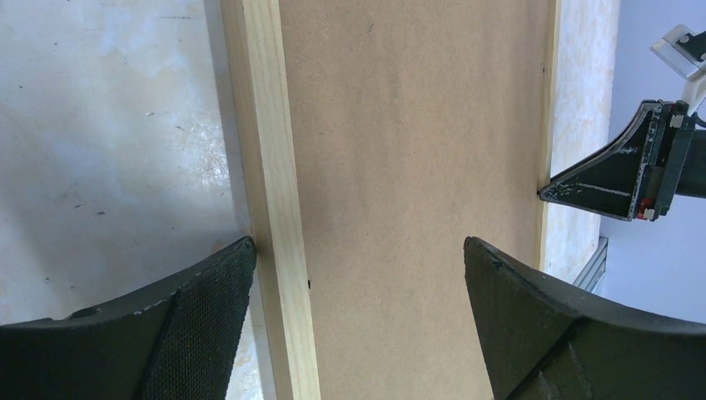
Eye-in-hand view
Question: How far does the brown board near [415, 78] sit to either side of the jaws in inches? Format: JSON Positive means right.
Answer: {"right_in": 1.3}

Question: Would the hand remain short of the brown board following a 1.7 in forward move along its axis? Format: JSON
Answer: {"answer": true}

